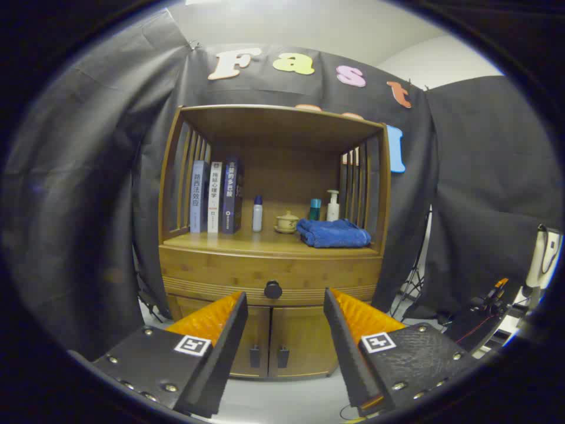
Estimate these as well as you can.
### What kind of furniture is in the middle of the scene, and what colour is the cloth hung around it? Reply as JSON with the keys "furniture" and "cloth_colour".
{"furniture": "wooden cabinet with an open shelf", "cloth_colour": "black"}

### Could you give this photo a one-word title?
Cabinet

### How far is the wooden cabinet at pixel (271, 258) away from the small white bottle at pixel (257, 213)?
11.6 inches.

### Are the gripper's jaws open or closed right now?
Open

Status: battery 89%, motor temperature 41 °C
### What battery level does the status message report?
The battery level is reported as 89%.

